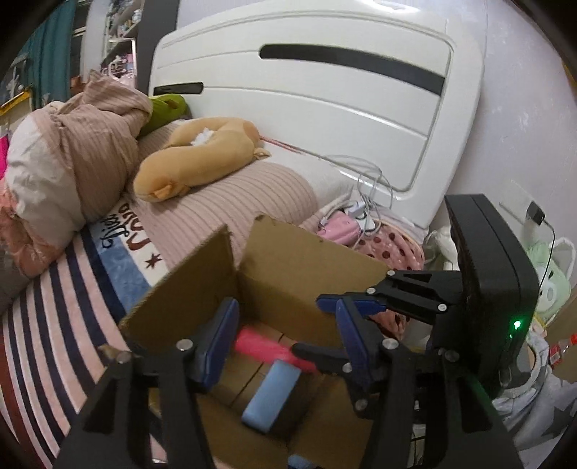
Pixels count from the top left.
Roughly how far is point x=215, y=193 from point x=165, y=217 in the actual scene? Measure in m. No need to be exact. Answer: About 0.11 m.
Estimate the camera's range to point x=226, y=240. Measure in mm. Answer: About 202 mm.
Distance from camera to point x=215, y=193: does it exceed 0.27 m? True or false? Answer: True.
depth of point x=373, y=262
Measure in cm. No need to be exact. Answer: About 20 cm.
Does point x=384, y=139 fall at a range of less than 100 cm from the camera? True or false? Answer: True.
